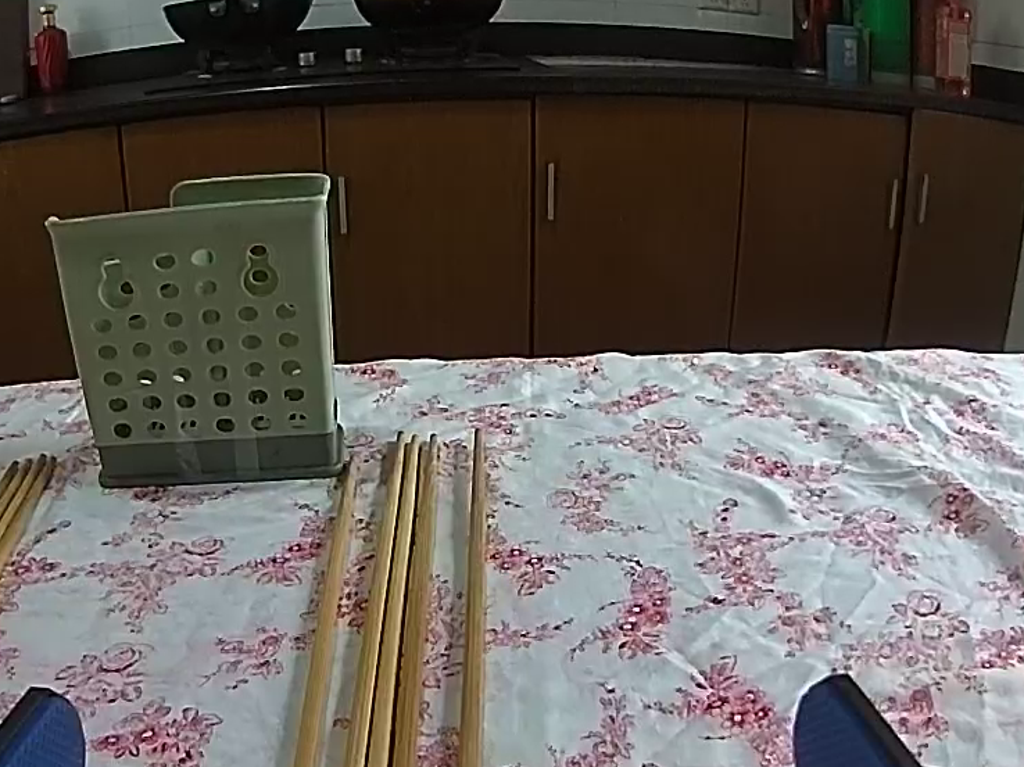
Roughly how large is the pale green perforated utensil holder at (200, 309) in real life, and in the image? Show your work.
True size ~ 15.8 cm
Edges: (187, 182), (203, 481)
Size in the image = sqrt((203 - 187)**2 + (481 - 182)**2) = 299 px
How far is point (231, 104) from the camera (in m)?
1.45
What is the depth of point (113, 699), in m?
0.29
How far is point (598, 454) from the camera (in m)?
0.46
